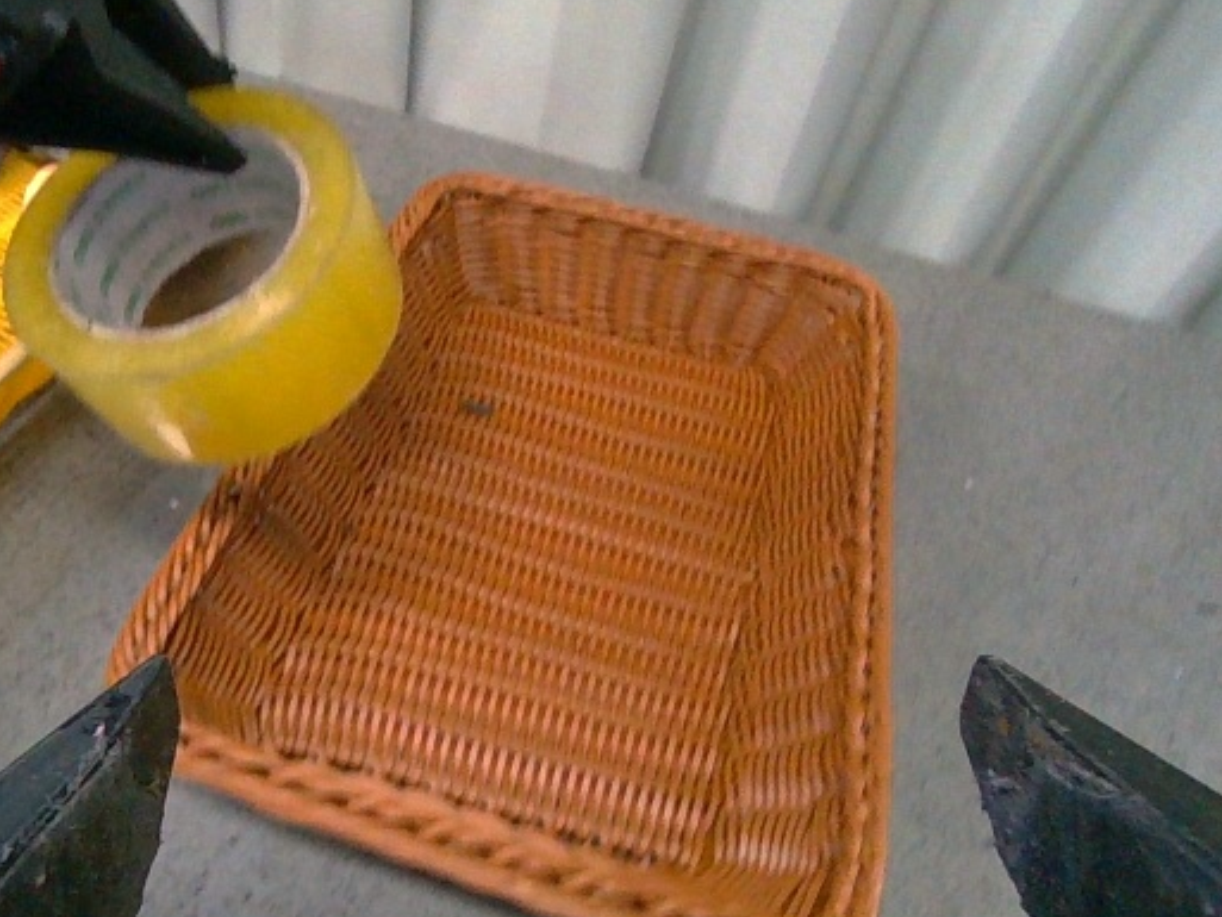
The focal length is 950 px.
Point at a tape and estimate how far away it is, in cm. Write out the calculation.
Position in the image: (248, 363)
Edge pixels: (49, 368), (372, 203)
Size in the image = √((372 − 49)² + (368 − 203)²) = 363 px
Physical size ≈ 10.3 cm
Depth = focal length × physical size ÷ size in the image = 950 × 10.3 ÷ 363 = 27.0 cm
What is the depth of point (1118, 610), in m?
0.441
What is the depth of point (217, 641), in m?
0.332
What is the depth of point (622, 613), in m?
0.391
